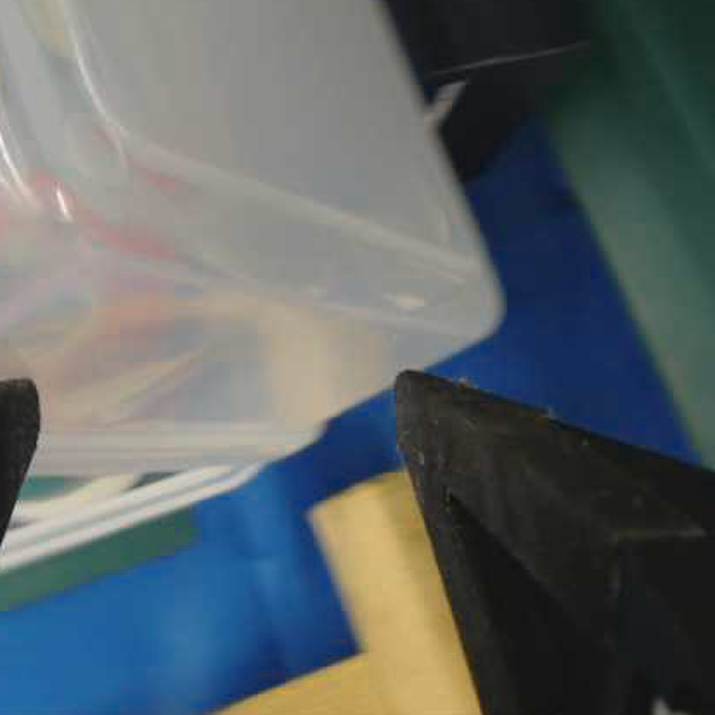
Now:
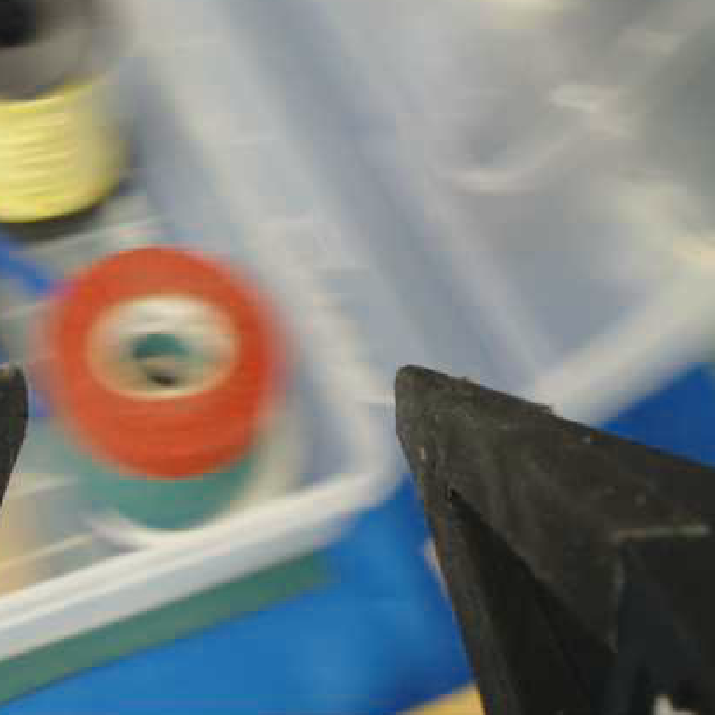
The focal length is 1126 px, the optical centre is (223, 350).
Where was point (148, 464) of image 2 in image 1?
hidden
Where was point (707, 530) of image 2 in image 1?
on the gripper
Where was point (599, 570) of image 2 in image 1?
on the gripper
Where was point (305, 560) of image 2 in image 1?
[170, 516]
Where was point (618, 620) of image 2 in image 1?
on the gripper
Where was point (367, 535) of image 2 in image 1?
[239, 492]
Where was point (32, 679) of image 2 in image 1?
out of view
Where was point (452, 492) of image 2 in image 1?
on the gripper
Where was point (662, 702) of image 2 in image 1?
on the gripper
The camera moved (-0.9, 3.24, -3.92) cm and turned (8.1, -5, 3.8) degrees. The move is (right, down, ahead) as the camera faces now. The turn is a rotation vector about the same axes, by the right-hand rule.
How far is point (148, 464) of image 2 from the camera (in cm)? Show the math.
Same point in image 1: hidden, so can't triangulate
Depth by eye ≈ 33.7 cm
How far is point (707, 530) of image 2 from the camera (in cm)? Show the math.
Same point in image 1: it moves with the camera, so can't triangulate
Depth by eye ≈ 8.9 cm
